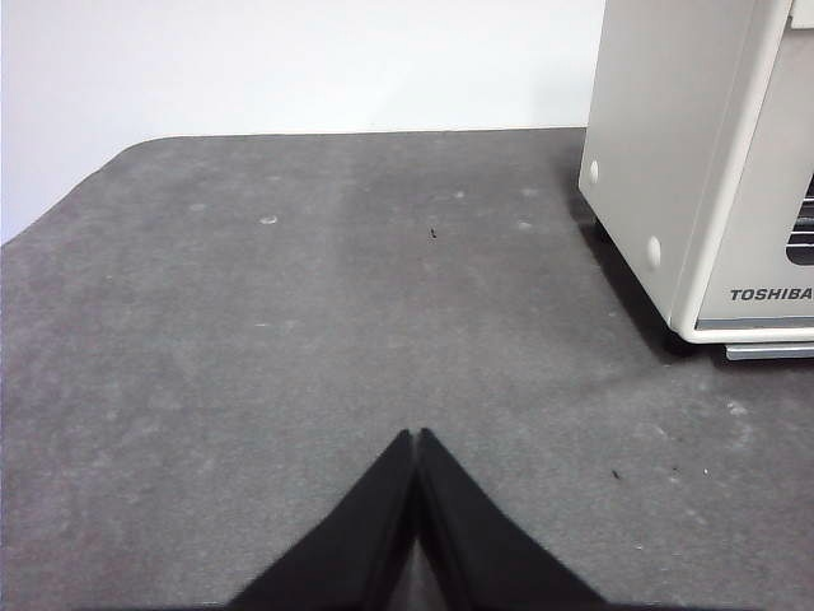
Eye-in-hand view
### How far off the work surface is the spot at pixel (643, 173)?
It's 3.5 inches up.

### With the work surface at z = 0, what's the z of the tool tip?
The drop is 4.7 inches.

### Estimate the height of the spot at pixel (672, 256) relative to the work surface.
It's 2.5 inches up.

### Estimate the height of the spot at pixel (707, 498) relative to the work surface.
It's 0.0 inches up.

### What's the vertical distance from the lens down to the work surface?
The camera is at 8.3 inches.

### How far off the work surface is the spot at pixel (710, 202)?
Its height is 4.0 inches.

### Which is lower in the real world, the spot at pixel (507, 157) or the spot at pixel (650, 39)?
It's the spot at pixel (507, 157).

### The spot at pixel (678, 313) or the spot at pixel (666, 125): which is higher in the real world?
It's the spot at pixel (666, 125).

